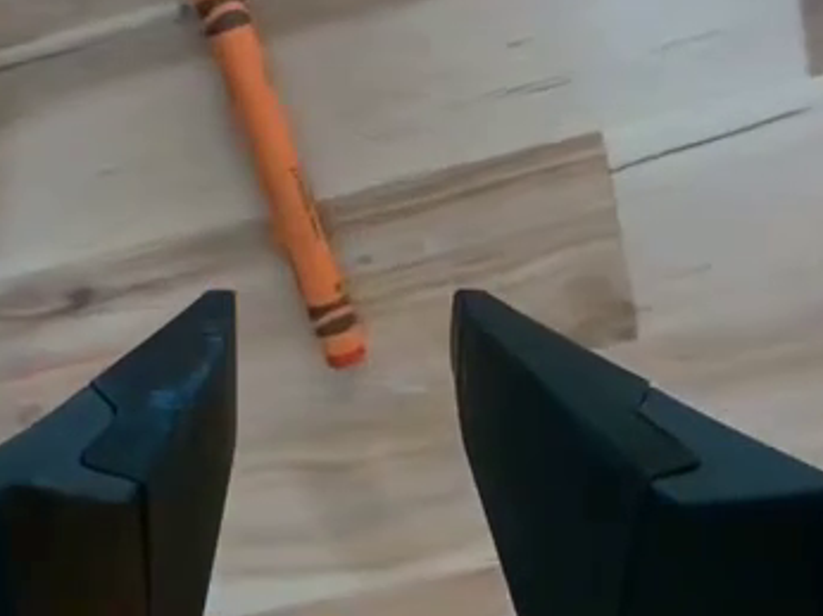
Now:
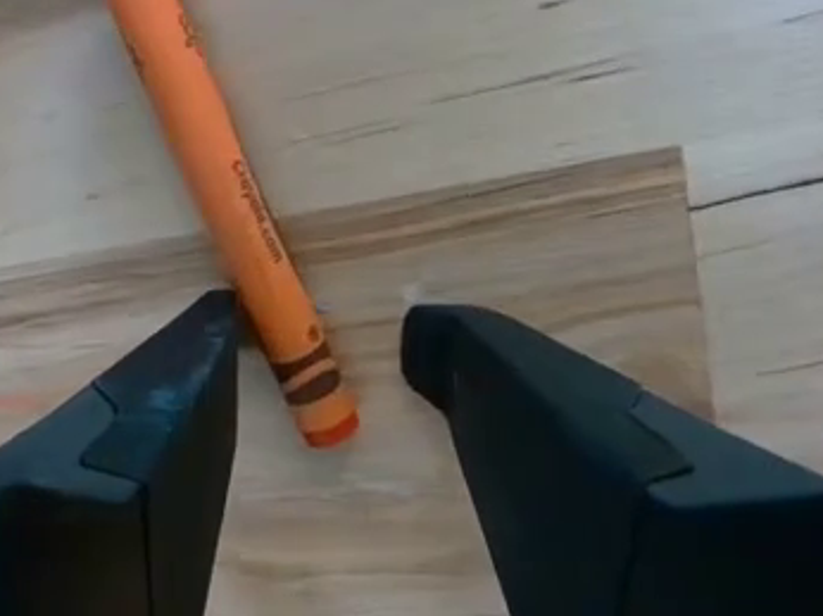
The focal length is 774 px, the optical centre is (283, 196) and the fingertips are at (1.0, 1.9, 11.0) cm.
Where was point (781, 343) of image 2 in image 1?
[673, 256]
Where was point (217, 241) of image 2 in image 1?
[279, 223]
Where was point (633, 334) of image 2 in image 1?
[574, 260]
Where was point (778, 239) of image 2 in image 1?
[667, 186]
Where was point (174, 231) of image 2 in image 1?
[251, 216]
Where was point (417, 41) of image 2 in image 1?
[424, 72]
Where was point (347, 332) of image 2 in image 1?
[367, 279]
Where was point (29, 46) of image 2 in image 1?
[152, 85]
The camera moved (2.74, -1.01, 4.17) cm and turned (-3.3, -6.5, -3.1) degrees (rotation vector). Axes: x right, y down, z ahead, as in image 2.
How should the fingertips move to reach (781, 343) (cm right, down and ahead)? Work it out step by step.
Same point in image 1: (673, 256)
Lens distortion: small
Corrected for the turn = (673, 256) rotated by (3.3, 6.5, 3.1) degrees = (786, 239)
Parallax in y = 239 - 343 = -104 px
Pixels from centre = 239 - 196 = 43 px
Depth = (focal length * move down - pixels from centre * move ahead) / parallax = (774 * (-1.01) - 43 * 4.17) / (-104) = (-781.74 - 179.31) / (-104) = -961.05 / (-104) = 9.2 cm
Right of the camera = (x - centre x) * depth / focal length = (781 - 283) * 9.2 / 774 = 5.9 cm
Down from the camera = (y - centre y) * depth / focal length = (343 - 196) * 9.2 / 774 = 1.7 cm
From the fingertips = (right, down, depth) - fingertips = (5.9, 1.7, 9.2) - (1.0, 1.9, 11.0) = (4.9, -0.2, -1.8) cm
Is that point where the fingertips would close? no
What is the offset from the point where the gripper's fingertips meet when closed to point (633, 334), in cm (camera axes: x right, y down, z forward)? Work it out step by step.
Same point in image 1: (574, 260)
Lens distortion: small
Corrected for the turn = (574, 260) rotated by (3.3, 6.5, 3.1) degrees = (675, 236)
Parallax in y = 236 - 334 = -98 px
Pixels from centre = 236 - 196 = 40 px
Depth = (focal length * move down - pixels from centre * move ahead) / parallax = (774 * (-1.01) - 40 * 4.17) / (-98) = (-781.74 - 166.8) / (-98) = -948.54 / (-98) = 9.7 cm
Right of the camera = (x - centre x) * depth / focal length = (633 - 283) * 9.7 / 774 = 4.4 cm
Down from the camera = (y - centre y) * depth / focal length = (334 - 196) * 9.7 / 774 = 1.7 cm
From the fingertips = (right, down, depth) - fingertips = (4.4, 1.7, 9.7) - (1.0, 1.9, 11.0) = (3.4, -0.2, -1.3) cm
Is that point where the fingertips would close? maybe
